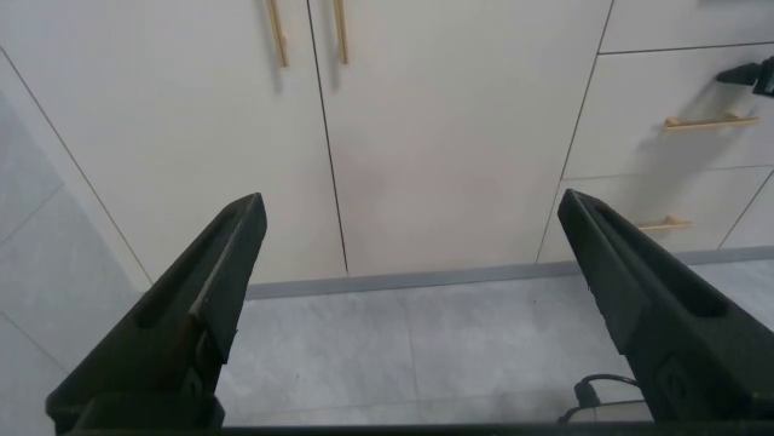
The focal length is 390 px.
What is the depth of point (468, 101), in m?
0.606
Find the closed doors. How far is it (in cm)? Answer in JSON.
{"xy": [458, 133], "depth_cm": 64.2}
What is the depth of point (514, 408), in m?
0.754
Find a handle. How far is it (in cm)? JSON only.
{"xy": [710, 122], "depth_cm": 66.7}
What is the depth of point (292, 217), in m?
0.729
